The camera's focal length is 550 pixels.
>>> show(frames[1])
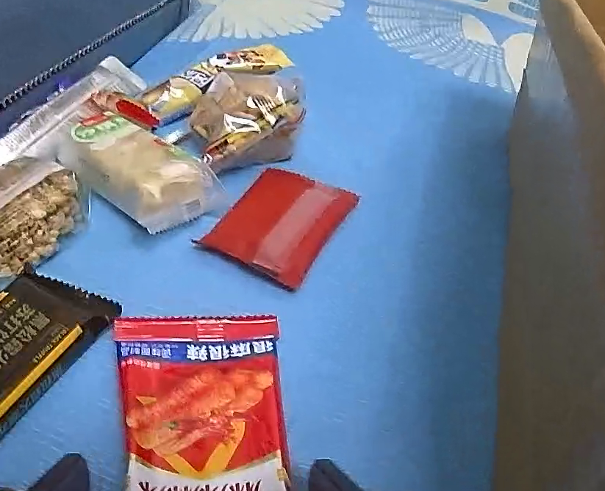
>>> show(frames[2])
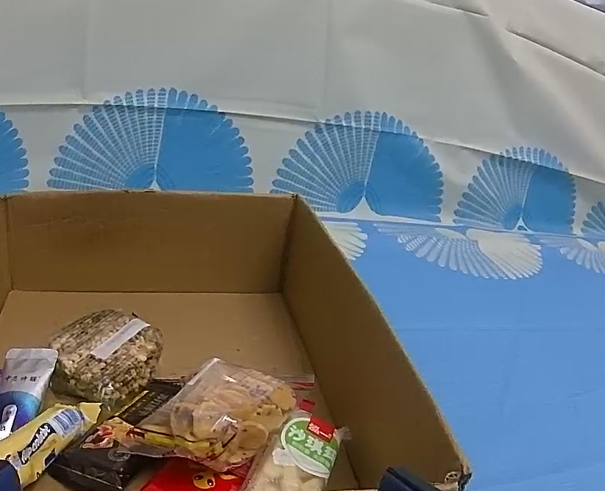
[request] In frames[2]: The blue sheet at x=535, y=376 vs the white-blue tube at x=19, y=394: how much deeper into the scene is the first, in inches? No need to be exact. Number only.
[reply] 7
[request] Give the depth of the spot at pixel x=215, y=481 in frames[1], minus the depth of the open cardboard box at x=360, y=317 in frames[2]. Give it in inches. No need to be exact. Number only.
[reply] -7
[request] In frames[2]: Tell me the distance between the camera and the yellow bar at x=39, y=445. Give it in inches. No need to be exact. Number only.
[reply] 11
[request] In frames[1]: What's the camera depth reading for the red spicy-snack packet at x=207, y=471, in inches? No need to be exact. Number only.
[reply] 7
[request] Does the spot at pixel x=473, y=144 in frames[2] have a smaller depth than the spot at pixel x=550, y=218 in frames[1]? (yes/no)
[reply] No
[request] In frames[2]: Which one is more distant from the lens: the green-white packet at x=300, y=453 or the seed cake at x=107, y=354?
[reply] seed cake
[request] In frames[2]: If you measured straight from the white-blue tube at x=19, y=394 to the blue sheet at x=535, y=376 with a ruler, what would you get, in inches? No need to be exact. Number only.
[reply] 19
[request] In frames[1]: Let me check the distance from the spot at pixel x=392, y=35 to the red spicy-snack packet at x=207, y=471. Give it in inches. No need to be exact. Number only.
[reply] 19
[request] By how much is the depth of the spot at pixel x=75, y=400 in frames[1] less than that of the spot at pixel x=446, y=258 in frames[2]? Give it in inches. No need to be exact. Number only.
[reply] 22
